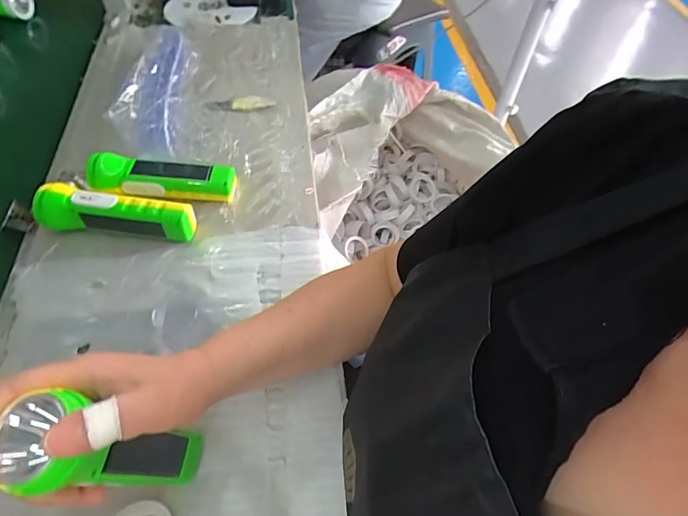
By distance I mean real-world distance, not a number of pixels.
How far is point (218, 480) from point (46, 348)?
0.673ft

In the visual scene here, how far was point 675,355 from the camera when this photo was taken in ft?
0.532

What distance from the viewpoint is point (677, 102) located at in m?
0.195

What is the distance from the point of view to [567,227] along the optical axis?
214 mm

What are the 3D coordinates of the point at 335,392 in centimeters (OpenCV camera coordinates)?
(-0.8, 12.7, 40.4)

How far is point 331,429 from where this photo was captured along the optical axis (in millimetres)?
382

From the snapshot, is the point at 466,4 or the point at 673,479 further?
the point at 466,4

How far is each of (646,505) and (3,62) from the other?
2.673 feet

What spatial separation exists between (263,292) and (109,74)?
359mm

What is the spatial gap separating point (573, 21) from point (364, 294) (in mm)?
2151

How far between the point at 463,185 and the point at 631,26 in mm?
2088

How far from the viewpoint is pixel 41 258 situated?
44.3 centimetres

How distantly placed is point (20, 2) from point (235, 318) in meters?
0.534

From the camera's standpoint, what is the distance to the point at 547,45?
1.717m

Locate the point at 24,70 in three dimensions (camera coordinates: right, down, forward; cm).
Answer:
(-46.0, -26.9, 61.8)

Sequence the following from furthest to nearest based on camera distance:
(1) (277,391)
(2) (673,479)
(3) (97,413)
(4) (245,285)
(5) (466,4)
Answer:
1. (5) (466,4)
2. (4) (245,285)
3. (1) (277,391)
4. (3) (97,413)
5. (2) (673,479)

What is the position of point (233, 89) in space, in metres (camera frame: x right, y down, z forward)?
(-0.156, -0.238, 0.607)

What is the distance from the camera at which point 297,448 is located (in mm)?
369

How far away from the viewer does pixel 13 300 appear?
16.46 inches

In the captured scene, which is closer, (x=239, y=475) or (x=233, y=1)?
(x=239, y=475)

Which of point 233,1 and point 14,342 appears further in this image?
point 233,1

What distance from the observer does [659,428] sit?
159 millimetres

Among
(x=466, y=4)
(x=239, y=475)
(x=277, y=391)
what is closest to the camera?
(x=239, y=475)
